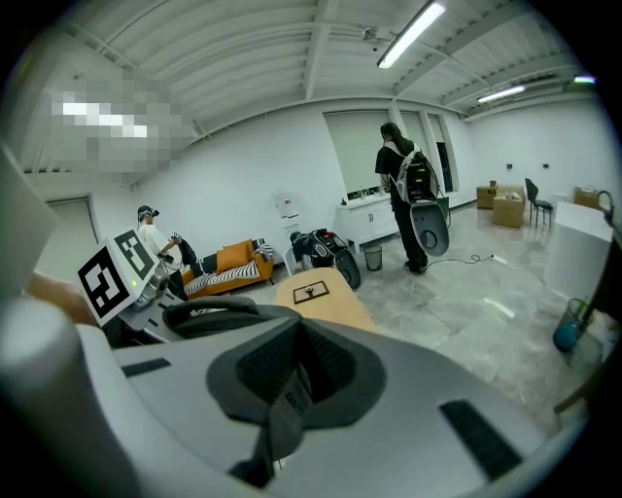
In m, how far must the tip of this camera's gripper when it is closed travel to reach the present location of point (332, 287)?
0.838

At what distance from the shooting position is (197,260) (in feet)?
7.720

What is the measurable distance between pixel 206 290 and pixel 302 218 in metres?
1.892

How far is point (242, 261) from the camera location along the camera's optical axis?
2.093 m

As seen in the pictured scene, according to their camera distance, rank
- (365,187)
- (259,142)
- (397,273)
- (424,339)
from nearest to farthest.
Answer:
(424,339) < (397,273) < (259,142) < (365,187)

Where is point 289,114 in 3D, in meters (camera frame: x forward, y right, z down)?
(1.919, -0.265, -2.242)

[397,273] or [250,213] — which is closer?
[397,273]

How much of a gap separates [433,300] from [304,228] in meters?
1.974

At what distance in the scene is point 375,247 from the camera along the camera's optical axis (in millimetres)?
1679

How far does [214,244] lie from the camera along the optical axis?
2.330 meters

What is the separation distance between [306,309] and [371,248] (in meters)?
1.260

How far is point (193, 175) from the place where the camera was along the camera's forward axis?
6.489ft

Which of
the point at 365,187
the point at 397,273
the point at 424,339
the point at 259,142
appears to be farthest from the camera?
the point at 365,187

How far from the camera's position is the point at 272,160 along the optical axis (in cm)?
209.4

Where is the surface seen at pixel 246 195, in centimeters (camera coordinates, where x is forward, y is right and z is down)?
(218.8, -94.3, -85.7)

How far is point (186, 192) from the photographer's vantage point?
202.6 cm

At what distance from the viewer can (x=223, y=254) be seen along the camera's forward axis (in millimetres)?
2133

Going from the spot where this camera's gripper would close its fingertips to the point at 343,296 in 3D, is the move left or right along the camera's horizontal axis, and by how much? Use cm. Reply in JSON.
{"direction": "right", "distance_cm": 22.4}

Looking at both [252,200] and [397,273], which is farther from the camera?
[252,200]

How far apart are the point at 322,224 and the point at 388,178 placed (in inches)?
52.63

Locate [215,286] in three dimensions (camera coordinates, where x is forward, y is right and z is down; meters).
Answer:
(1.942, -1.328, 0.549)

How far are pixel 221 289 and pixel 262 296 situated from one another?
699 mm

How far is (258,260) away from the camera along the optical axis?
1905 millimetres

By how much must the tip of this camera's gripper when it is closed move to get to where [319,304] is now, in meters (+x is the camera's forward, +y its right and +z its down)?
(0.679, 0.085, 0.257)

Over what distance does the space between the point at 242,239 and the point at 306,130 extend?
83.39 inches

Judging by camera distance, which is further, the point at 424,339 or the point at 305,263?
the point at 305,263

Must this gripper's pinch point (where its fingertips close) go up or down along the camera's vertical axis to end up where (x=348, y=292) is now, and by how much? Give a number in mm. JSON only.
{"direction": "down", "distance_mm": 196}
